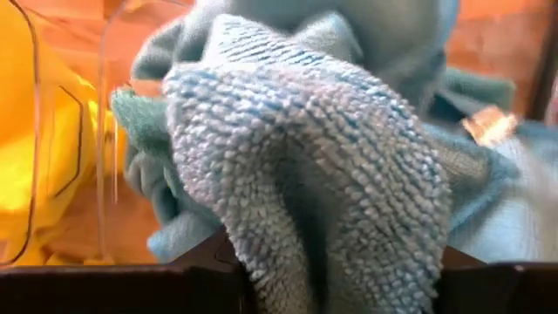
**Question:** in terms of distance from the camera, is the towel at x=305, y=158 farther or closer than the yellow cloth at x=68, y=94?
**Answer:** closer

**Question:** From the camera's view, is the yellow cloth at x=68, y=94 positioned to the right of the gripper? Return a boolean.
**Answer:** false

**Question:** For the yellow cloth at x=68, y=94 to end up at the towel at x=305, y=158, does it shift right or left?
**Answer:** right

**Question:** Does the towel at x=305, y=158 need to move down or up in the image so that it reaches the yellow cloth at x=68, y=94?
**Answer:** up

